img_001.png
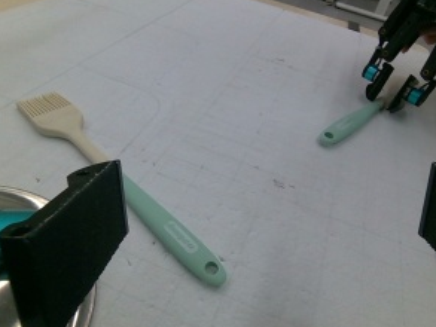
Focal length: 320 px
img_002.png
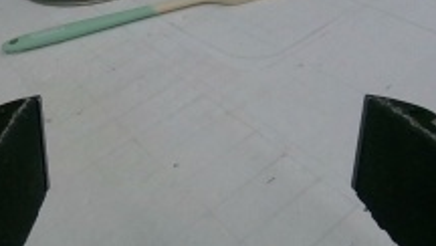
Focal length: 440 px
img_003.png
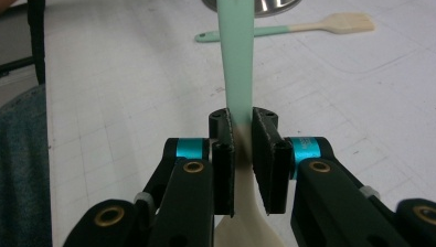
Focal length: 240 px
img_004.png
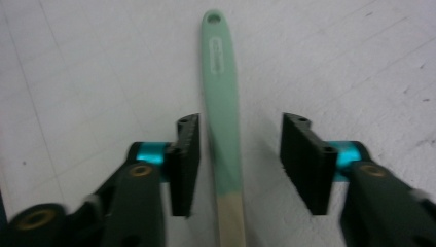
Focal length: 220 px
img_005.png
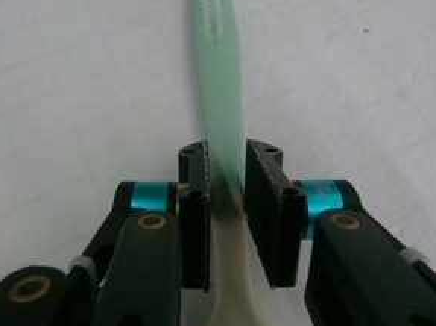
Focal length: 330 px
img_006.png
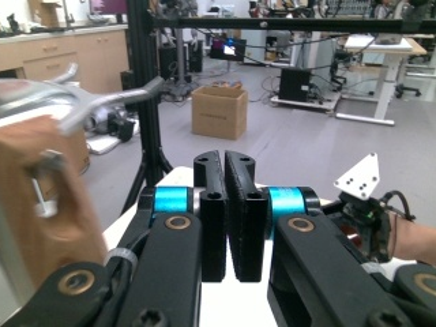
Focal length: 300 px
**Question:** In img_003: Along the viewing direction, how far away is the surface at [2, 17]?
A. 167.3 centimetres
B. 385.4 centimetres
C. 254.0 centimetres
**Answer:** A

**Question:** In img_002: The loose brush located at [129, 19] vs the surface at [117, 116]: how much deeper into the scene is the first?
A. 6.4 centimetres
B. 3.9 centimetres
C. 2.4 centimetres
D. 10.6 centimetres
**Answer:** A

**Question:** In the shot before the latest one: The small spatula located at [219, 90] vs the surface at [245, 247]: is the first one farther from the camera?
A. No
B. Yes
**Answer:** B

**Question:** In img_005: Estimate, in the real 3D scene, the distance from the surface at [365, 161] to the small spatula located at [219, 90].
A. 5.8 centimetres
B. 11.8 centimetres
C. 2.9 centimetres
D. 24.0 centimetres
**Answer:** A

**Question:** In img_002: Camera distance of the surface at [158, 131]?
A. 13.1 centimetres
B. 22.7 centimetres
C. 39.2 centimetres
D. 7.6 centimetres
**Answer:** B

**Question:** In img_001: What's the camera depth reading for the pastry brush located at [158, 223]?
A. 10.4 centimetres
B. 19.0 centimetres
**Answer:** B

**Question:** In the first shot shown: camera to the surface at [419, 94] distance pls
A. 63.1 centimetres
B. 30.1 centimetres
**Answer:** B

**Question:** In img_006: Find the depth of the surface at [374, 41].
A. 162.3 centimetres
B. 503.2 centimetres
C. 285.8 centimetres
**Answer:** C

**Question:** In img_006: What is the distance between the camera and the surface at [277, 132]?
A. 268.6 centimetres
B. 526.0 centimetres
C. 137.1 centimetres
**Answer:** A

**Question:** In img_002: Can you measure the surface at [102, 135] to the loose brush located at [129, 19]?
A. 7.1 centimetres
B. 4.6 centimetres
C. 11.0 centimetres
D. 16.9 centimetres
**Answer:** C

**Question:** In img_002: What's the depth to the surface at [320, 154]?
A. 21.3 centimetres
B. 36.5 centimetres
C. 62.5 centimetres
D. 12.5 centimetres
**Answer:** A

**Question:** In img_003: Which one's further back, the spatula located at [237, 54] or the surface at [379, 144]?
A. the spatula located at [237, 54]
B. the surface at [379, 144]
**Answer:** B

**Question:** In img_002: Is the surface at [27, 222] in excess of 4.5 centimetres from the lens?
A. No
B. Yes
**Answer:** B

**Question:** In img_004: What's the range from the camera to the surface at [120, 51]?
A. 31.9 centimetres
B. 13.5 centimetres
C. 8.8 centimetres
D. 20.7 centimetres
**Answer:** B

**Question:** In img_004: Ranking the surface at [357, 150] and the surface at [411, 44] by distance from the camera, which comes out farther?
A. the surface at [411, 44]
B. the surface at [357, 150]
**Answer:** A

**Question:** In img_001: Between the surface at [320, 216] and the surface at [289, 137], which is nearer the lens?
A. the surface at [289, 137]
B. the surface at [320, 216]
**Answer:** B

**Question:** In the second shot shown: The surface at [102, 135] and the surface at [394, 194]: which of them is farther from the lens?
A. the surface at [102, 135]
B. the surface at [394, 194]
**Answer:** A

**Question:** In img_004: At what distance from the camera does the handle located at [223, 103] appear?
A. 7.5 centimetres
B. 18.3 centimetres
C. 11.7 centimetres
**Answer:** C

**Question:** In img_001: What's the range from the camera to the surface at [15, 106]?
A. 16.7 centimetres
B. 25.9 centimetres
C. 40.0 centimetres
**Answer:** B

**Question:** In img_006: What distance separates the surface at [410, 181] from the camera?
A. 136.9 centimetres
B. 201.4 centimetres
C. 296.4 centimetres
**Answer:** B

